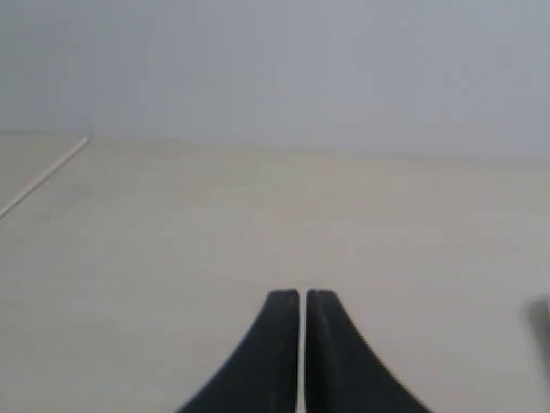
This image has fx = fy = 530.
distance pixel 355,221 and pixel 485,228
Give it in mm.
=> 139 mm
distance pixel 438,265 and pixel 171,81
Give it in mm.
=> 389 mm
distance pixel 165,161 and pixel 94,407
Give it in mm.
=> 395 mm
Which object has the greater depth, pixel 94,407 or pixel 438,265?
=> Pixel 438,265
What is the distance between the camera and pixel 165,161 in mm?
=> 716 mm
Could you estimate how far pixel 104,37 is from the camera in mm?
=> 652 mm
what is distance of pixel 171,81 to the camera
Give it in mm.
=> 669 mm
